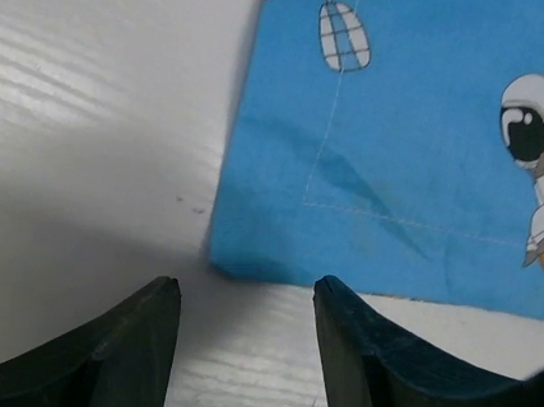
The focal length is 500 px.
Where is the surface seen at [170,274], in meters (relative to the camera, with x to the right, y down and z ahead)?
(-0.030, 0.021, 0.146)

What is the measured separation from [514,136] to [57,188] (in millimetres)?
160

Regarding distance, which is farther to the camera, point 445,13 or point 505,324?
point 505,324

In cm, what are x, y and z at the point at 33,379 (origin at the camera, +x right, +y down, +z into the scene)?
(-3.6, 2.7, 7.3)

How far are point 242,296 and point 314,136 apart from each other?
0.183 feet

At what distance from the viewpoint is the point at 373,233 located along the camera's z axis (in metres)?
0.170

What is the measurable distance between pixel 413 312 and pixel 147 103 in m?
0.118

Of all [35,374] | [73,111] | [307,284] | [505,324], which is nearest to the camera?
[35,374]

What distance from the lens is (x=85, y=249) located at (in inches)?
5.38

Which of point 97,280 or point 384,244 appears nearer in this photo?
point 97,280

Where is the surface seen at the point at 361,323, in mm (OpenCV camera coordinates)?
(18, 25, 103)

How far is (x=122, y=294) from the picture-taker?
141 millimetres

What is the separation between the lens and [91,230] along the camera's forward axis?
137 mm

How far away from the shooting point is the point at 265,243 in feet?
0.513

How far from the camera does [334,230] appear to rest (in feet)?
0.539

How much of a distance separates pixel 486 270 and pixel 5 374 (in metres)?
0.172

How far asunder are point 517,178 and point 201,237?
0.126 m

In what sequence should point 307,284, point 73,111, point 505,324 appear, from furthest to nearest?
1. point 505,324
2. point 307,284
3. point 73,111

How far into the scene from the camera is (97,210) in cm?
13.7

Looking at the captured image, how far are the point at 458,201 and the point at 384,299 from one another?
46mm

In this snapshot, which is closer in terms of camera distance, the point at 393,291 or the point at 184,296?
the point at 184,296

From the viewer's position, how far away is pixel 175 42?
0.465ft

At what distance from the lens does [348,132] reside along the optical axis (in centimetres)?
16.5
